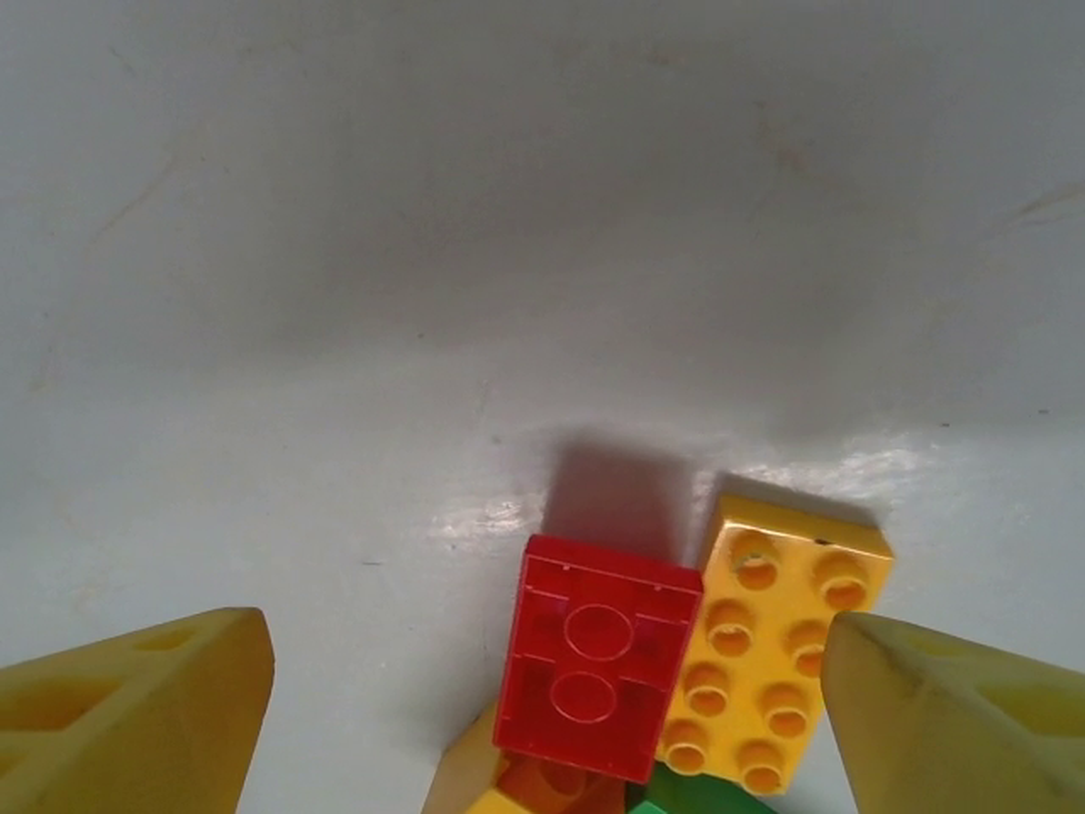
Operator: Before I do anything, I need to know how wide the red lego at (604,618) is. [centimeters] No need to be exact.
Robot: Something like 3 centimeters.
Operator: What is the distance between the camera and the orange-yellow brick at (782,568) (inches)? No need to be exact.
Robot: I'd say 5 inches.
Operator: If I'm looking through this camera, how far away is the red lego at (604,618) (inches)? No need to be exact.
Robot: The depth is 5 inches.
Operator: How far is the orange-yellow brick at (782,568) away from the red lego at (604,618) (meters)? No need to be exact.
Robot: Roughly 0.03 meters.
